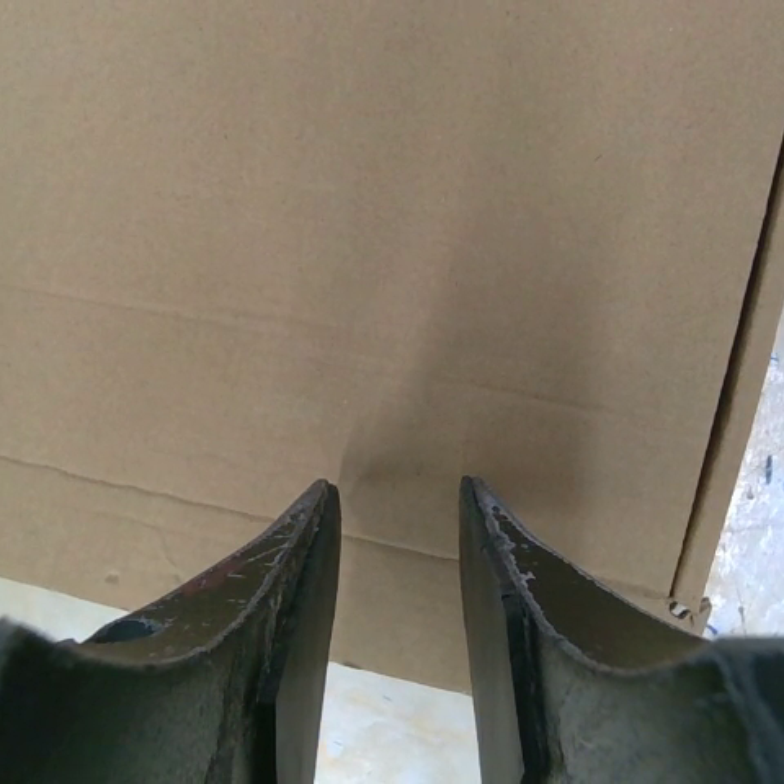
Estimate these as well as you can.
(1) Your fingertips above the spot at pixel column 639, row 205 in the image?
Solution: No.
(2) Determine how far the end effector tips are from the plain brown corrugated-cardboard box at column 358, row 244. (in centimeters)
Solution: Roughly 5.3 centimetres.
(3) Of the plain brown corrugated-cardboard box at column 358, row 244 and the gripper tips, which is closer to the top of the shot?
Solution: The plain brown corrugated-cardboard box at column 358, row 244.
